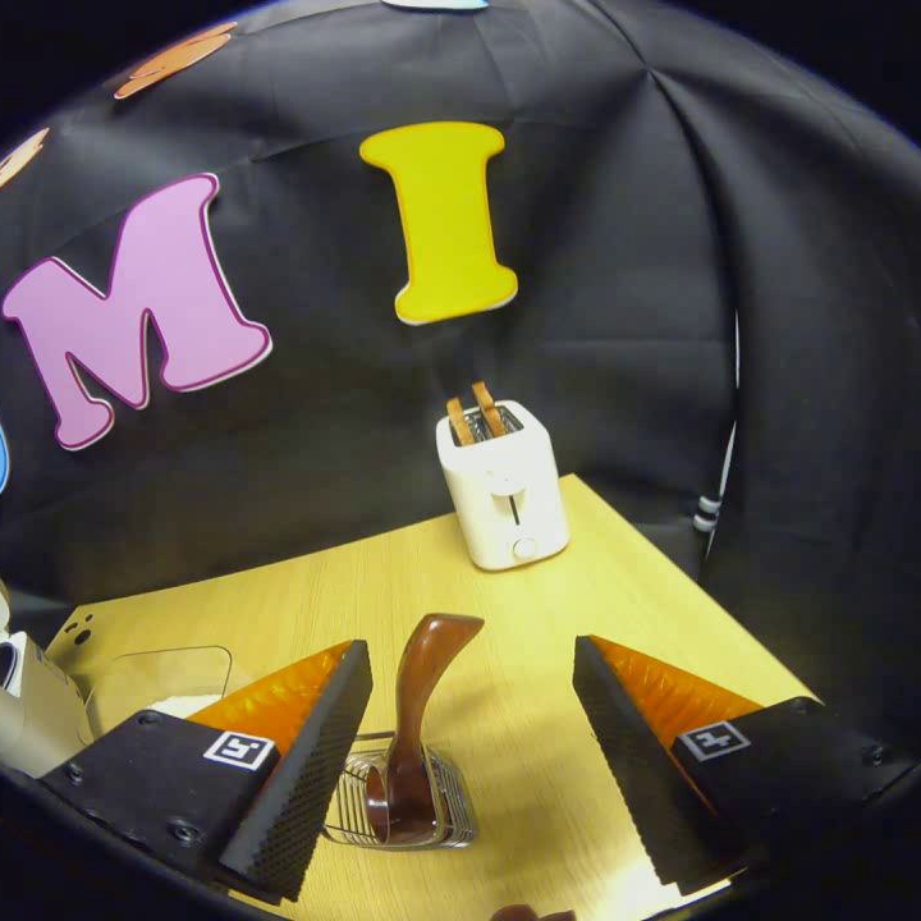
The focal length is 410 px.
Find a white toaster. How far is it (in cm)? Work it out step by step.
Pixel: (500, 468)
Edge pixels: (453, 500), (556, 469)
Apparent size = √((556 − 453)² + (500 − 469)²) = 108 px
Physical size ≈ 11.8 cm
Distance from the camera = focal length × physical size / apparent size = 410 × 11.8 / 108 = 44.8 cm
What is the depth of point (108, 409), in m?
0.388
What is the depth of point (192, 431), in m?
0.459
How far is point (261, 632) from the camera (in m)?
0.460
